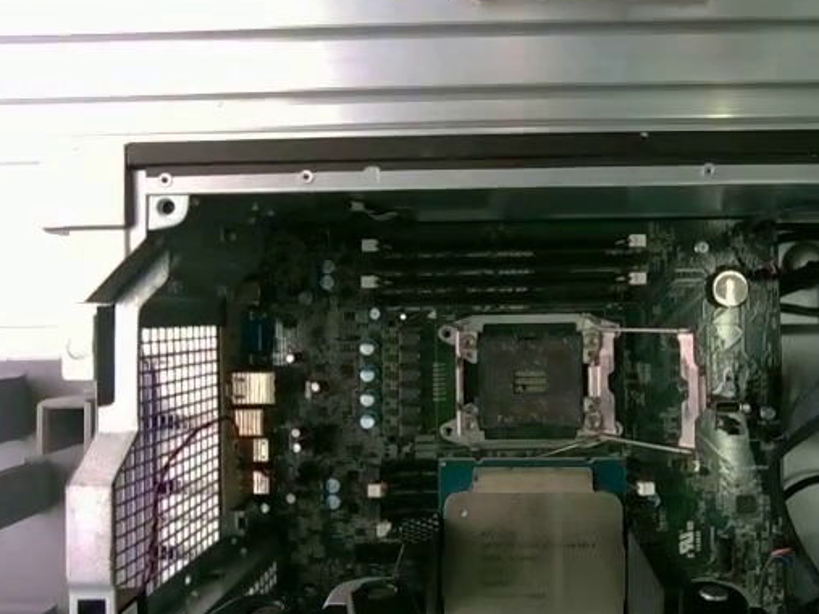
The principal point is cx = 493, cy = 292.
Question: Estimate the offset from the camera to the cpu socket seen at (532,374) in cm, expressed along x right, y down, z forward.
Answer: [2.1, 4.6, 36.3]

